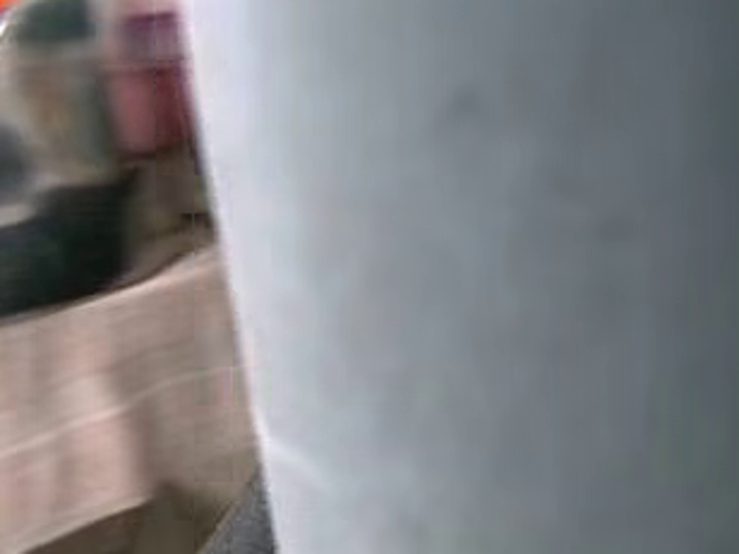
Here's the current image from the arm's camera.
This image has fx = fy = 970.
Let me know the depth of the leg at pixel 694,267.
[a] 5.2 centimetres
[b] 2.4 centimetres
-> a
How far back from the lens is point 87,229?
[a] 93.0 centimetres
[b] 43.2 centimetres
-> a
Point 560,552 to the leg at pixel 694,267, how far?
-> 1.8 centimetres
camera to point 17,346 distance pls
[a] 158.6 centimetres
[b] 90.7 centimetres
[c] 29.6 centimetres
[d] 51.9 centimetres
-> b
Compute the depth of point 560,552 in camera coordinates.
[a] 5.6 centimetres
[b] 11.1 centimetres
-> a
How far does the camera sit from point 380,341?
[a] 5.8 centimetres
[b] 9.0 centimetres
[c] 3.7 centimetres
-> a
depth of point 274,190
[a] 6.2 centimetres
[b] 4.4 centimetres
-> a
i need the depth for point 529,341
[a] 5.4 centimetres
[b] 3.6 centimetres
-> a
